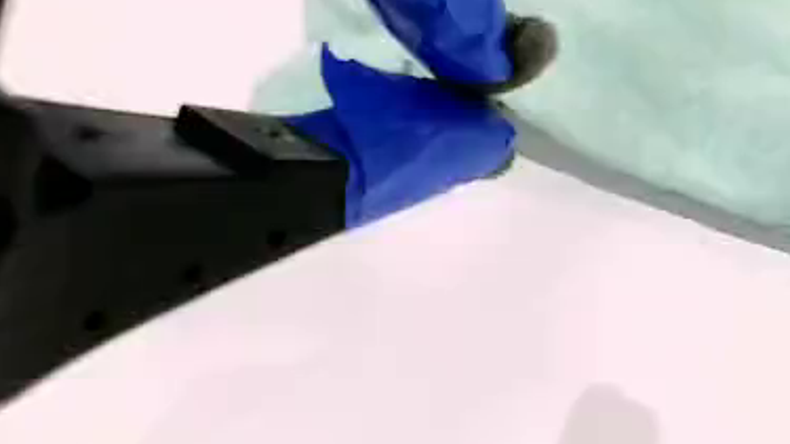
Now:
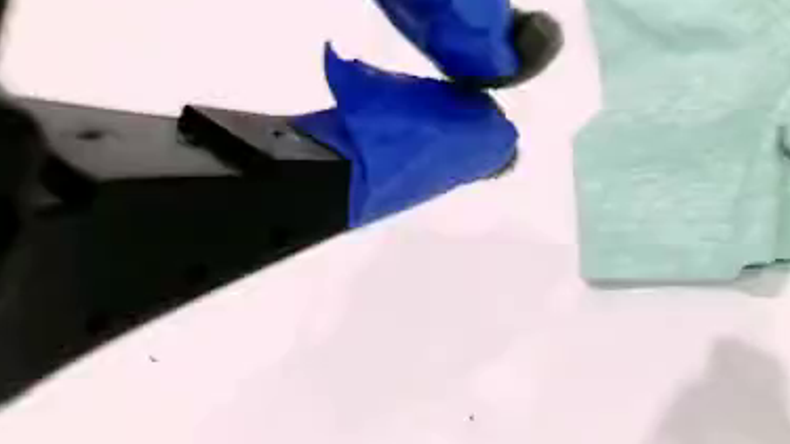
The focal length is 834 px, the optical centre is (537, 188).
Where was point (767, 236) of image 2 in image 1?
hidden
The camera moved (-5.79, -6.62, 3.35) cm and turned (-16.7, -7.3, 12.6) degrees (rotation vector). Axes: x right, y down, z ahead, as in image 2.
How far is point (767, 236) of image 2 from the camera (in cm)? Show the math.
Match in image 1: hidden, so can't triangulate
Estimated depth ≈ 14.6 cm
